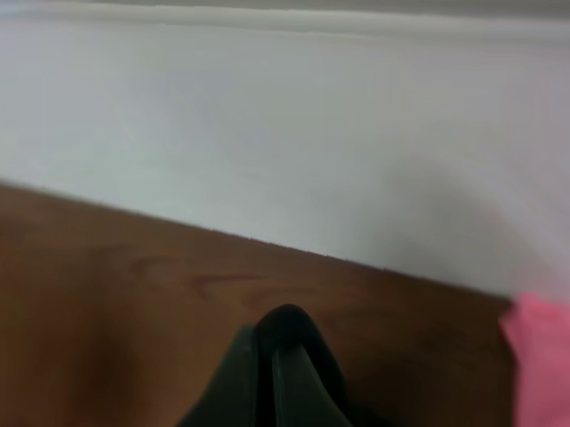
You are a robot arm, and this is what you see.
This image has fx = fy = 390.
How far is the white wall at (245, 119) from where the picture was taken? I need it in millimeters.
about 474 mm
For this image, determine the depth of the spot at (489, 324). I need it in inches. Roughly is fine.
about 21 in
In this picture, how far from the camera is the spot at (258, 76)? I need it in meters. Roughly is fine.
about 0.43 m
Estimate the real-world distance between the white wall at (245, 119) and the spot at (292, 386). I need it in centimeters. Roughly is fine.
about 44 cm
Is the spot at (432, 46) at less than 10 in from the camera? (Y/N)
N
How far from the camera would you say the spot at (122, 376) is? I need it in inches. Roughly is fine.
about 20 in
